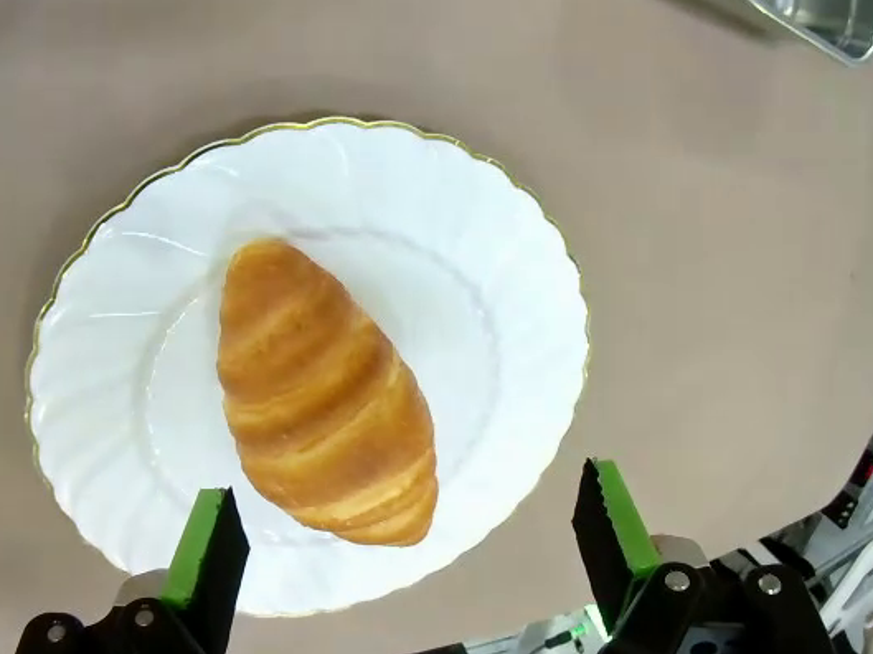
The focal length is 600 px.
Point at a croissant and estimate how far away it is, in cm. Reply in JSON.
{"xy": [322, 392], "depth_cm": 18.5}
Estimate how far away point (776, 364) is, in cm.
32.4
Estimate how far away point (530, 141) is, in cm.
20.9
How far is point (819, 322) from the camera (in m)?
0.324
